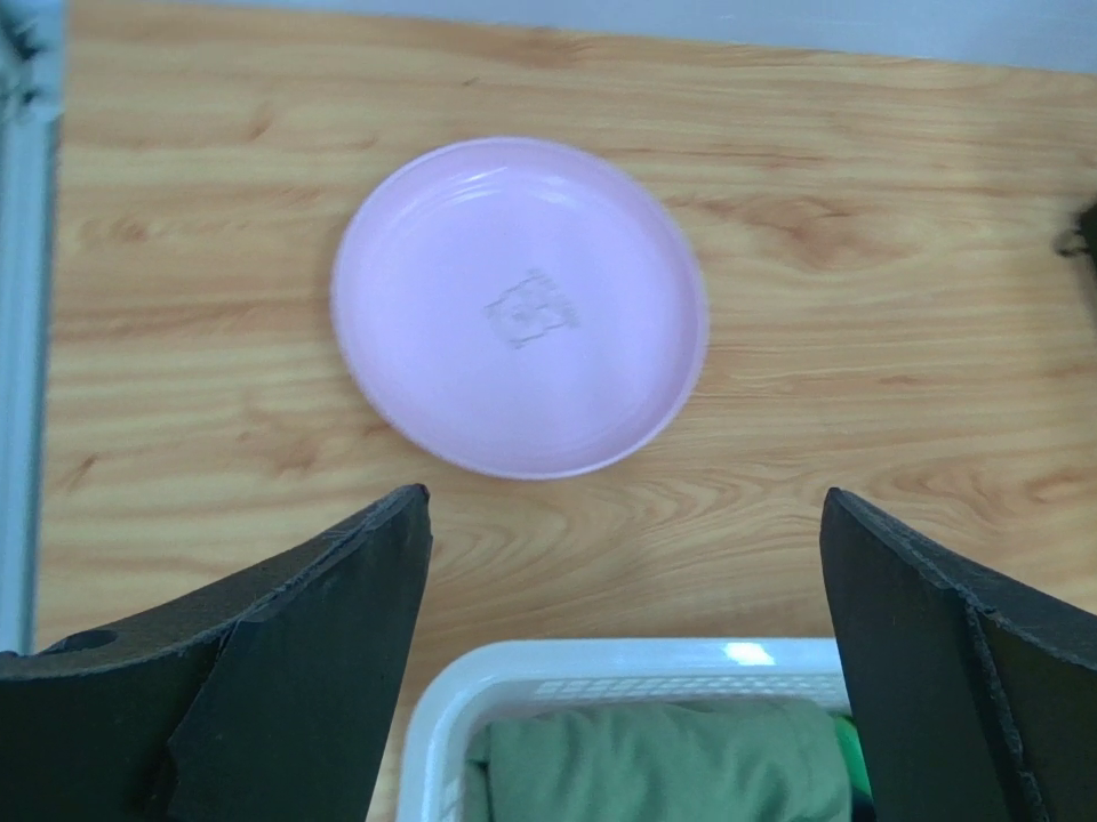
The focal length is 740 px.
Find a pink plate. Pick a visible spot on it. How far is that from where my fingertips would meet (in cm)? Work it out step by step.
Where the fingertips would meet: at (625, 512), depth ≈ 14.9 cm
Pink plate: at (523, 315), depth ≈ 41.8 cm
Forward = object depth − fingertip depth = 41.8 − 14.9 = 26.9 cm
Right of the fingertips ≈ -5.8 cm
Down from the fingertips ≈ -7.7 cm
Total distance = √(forward² + right² + down²) = √(26.9² + (-5.8)² + (-7.7)²) = 28.6 cm
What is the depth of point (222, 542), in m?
0.351
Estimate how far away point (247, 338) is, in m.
0.381
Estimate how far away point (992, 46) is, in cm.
57.2
